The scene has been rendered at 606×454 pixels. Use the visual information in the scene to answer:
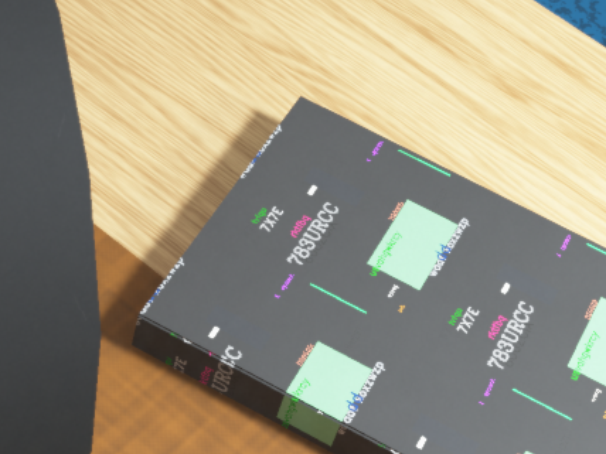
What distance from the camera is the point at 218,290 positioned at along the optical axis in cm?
70.4

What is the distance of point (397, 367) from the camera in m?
0.698

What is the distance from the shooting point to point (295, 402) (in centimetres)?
67.8

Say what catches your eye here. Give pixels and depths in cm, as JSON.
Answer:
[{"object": "book", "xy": [452, 347], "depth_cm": 71.1}]

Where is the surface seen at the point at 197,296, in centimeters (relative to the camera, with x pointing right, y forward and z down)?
(-4.3, 69.9, 2.9)

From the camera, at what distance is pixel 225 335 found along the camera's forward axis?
68.9cm

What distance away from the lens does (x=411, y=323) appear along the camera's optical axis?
28.12 inches

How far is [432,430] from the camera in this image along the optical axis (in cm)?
68.1

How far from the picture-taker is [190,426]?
683 mm

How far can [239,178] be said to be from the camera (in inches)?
29.37
